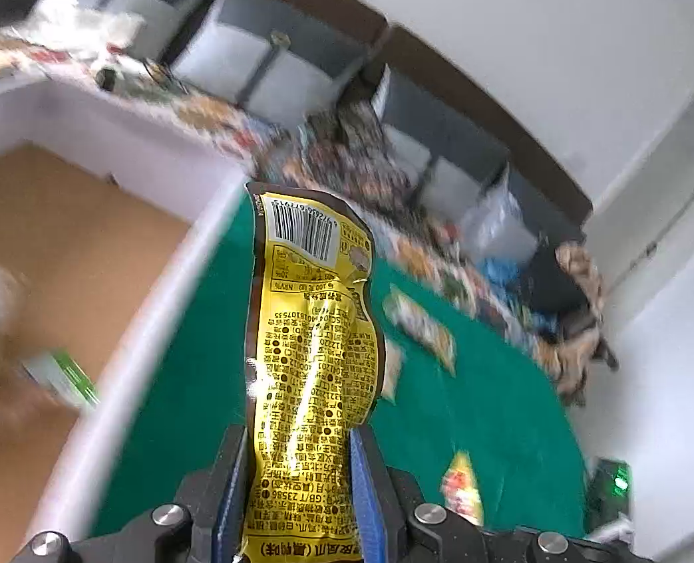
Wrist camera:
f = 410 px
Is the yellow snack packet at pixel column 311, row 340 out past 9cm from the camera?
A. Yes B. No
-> A.
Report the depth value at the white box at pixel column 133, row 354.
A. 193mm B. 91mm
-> A.
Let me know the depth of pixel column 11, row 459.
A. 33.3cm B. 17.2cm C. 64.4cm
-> B.
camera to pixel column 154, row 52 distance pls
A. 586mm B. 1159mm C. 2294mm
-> B.
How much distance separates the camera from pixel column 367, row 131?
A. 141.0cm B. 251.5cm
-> A.
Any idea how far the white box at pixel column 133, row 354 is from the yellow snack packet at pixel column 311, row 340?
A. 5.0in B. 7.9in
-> A.
